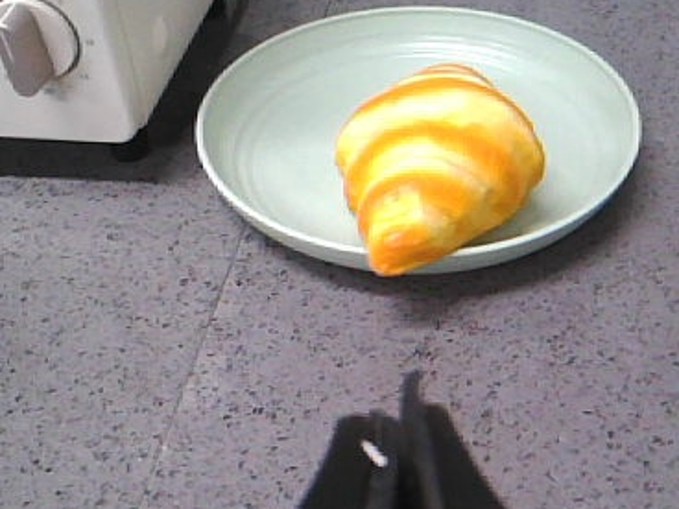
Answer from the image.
Input: I need the distance between the fingertips and the plate at [275, 111].
A: 48 centimeters
B: 34 centimeters
Output: B: 34 centimeters
